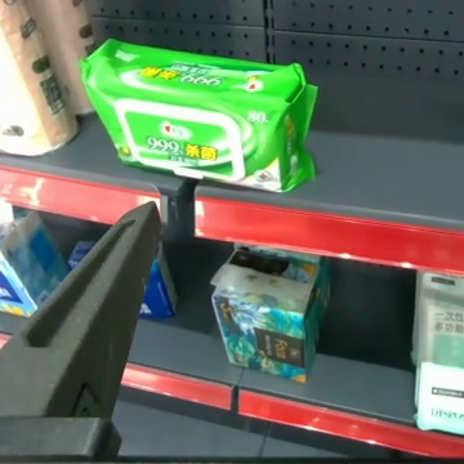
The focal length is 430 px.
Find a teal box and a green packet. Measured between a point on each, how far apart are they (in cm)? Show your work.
Teal box: pixel (270, 300), depth ≈ 56.4 cm
Green packet: pixel (206, 115), depth ≈ 34.4 cm
Difference in the image plane ≈ 18.6 cm
Depth difference = 56.4 - 34.4 = 22.0 cm
Distance = sqrt(difference in the image plane^2 + depth difference^2) = sqrt(18.6^2 + 22.0^2) = 28.8 cm
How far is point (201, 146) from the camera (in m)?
0.367
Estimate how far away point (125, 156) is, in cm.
42.0
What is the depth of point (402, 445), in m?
0.630
